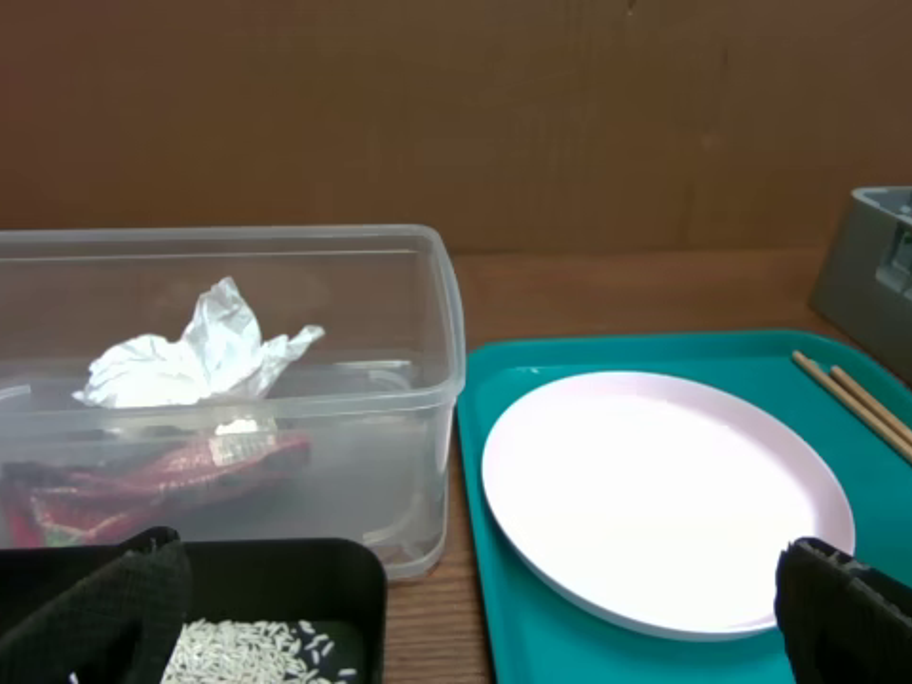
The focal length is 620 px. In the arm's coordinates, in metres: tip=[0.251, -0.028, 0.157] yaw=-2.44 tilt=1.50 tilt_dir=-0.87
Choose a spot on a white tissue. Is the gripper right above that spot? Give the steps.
White tissue: pixel (215, 363)
Where the gripper would land: below the picture
Error right in the picture ≈ -0.146 m
Error up in the picture ≈ 0.225 m
Picture right, in the arm's axes = (cos(yaw), sin(yaw)) = (cos(-2.44), sin(-2.44)) = (-0.764, -0.645)
Picture up, in the arm's axes = (-sin(yaw), cos(yaw)) = (0.645, -0.764)
Move = error right × picture right + error up × picture up = -0.146 × (-0.764, -0.645) + 0.225 × (0.645, -0.764) = (0.257, -0.078) m
Goal = tip + move = (0.251, -0.028) + (0.257, -0.078) = (0.508, -0.106) m
Length of the move = √(0.257² + (-0.078)²) = 0.269 m
Lined up (within 0.02 m)? 0.269 ≥ 0.02, so no
